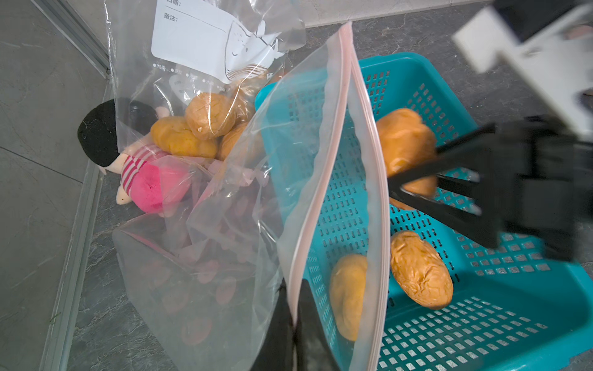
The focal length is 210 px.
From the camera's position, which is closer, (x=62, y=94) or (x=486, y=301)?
(x=486, y=301)

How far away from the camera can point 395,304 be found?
0.27 meters

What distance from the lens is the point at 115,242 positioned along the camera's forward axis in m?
0.31

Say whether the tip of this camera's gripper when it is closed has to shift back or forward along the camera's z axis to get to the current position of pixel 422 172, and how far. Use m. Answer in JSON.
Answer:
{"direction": "forward", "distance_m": 0.067}

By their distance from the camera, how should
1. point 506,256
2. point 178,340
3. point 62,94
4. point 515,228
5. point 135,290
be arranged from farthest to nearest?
1. point 62,94
2. point 135,290
3. point 178,340
4. point 506,256
5. point 515,228

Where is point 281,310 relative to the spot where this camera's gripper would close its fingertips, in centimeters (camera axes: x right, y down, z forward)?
(-0.5, -0.6, -2.2)

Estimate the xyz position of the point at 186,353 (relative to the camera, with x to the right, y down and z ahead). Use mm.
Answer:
(-138, 208, 261)

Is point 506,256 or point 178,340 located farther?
point 178,340

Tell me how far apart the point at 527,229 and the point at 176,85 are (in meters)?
0.34

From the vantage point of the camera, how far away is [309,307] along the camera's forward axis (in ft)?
0.25

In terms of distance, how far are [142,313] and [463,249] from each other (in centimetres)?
44.8

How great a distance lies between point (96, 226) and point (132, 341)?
17.6 cm

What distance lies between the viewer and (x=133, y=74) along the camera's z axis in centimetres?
25.2

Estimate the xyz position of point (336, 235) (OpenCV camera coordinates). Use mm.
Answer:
(61, 81, 310)

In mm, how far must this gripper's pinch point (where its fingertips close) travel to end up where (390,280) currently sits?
246

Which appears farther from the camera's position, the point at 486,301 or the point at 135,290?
the point at 135,290

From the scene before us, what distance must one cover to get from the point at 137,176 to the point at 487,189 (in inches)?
14.85

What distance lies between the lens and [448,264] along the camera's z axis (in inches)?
11.45

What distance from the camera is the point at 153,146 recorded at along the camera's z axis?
0.30m

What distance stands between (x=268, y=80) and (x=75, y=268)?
1.325 ft

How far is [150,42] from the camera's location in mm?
239

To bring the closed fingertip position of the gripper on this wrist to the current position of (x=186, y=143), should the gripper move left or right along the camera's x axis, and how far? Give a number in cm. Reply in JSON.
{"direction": "left", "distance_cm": 15.0}

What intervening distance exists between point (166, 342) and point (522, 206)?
0.38m

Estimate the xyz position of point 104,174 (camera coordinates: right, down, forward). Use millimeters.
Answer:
(-337, -4, 365)

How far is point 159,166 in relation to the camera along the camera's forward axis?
29.1 cm

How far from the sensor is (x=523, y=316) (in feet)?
0.68

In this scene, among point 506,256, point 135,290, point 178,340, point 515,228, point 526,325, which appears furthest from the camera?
point 135,290
